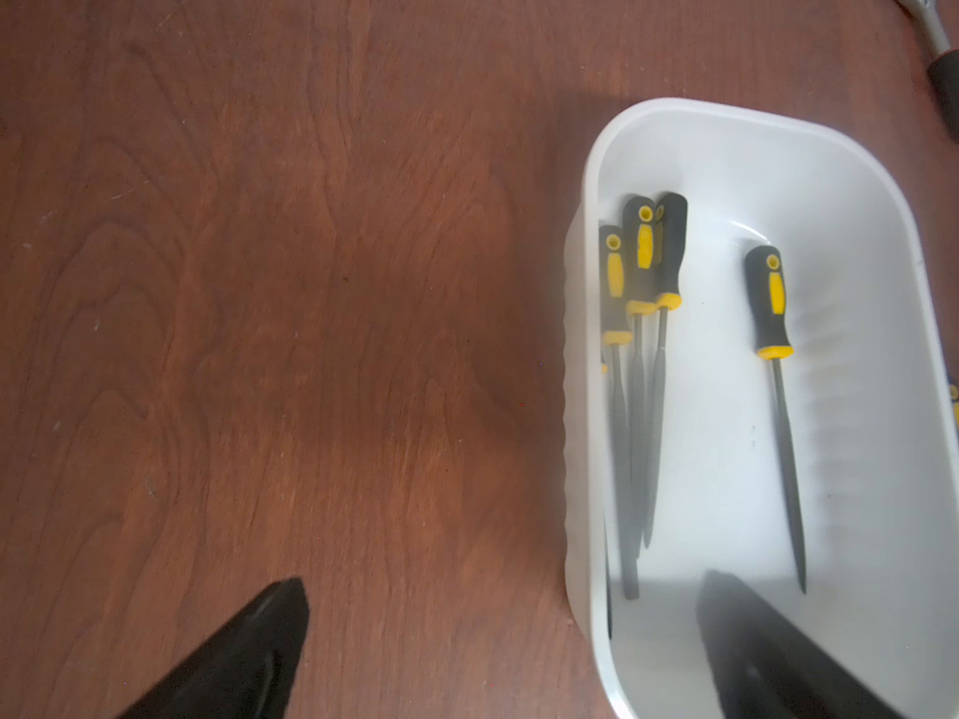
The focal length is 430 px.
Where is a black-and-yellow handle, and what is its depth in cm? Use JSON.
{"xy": [762, 264], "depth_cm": 25.1}
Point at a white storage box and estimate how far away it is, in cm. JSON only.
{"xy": [775, 179], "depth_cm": 24.9}
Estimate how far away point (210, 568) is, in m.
0.182
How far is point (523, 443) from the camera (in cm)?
21.5
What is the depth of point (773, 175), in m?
0.246
